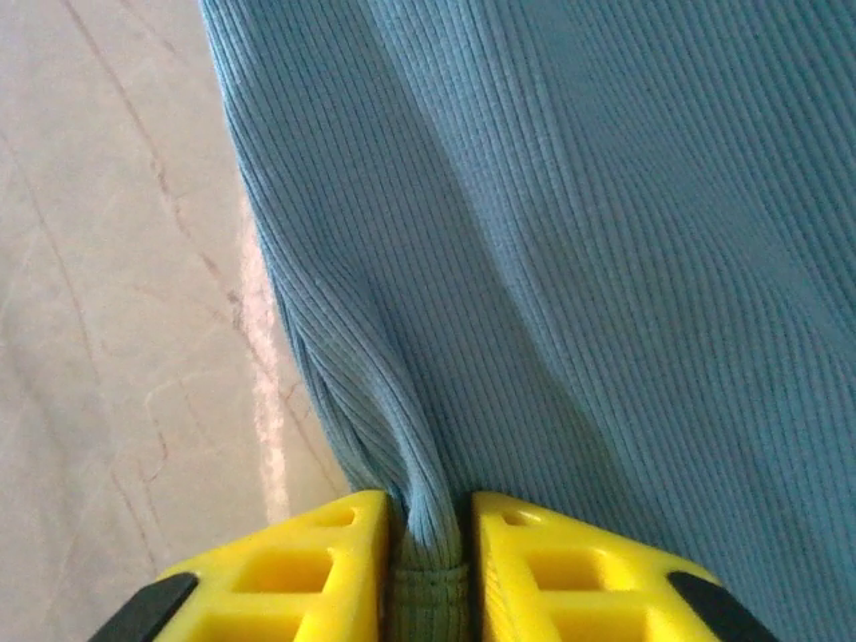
Aligning the TCP with the blue ribbed cloth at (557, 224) requires a shift to the right.
The remaining forward travel before the fingers are even with the blue ribbed cloth is ten millimetres.
